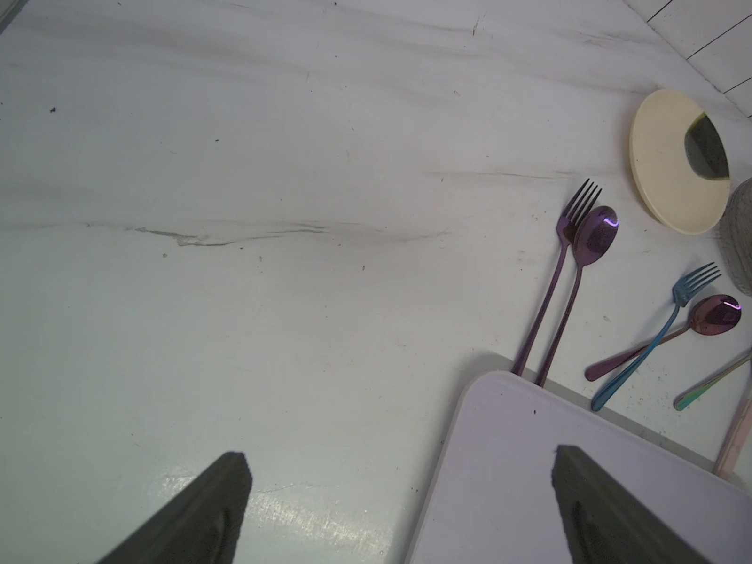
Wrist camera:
- Suppose someone pokes the slim purple metal fork @ (581, 204) so it slides left in the picture; does it go toward the centre or away from the centre of the frame?
- toward the centre
- Do you disagree or agree: the gripper isn't to the left of the slim purple metal fork @ (581, 204) in the wrist camera image.
- disagree
- Tapping the purple metal spoon @ (596, 231) on its right edge sends it which way, away from the centre or toward the centre of the image?
- toward the centre
- If I pad the canvas so the purple metal spoon @ (596, 231) ends up centred, which side needs no padding, left or right?
- left
